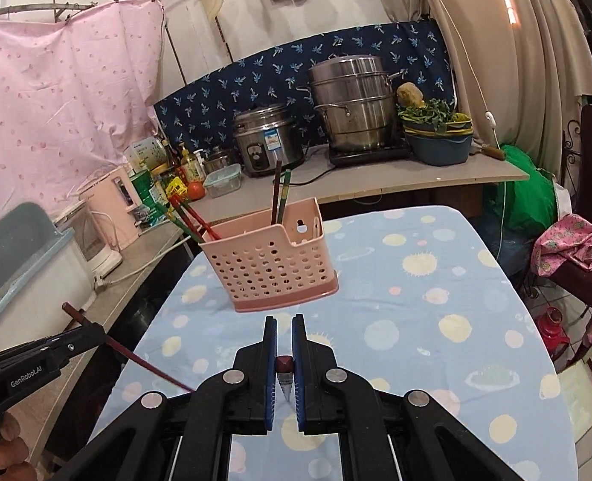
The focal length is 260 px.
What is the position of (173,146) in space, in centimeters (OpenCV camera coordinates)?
(-65.0, -51.6, 125.6)

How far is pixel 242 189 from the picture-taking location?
947 mm

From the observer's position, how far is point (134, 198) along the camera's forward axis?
2.414 feet

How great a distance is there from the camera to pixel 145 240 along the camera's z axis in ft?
2.40

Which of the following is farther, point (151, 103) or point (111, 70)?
point (151, 103)

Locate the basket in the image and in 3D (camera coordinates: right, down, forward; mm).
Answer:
(273, 263), at (-33, 34, 390)

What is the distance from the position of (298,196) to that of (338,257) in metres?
0.30

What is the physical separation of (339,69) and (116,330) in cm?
103.1

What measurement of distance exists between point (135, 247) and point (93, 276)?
200 mm

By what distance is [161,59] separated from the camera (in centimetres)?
106.4

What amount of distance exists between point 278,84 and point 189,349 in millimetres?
1106

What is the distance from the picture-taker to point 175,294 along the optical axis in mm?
551

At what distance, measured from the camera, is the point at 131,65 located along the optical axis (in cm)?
87.0

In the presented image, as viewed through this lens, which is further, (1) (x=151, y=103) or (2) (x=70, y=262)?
(1) (x=151, y=103)

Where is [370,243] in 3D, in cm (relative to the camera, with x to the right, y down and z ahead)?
(14.8, 0.4, 51.1)

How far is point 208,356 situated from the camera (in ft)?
1.22

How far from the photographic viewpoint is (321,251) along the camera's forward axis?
388 mm

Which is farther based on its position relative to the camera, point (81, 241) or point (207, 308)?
point (81, 241)
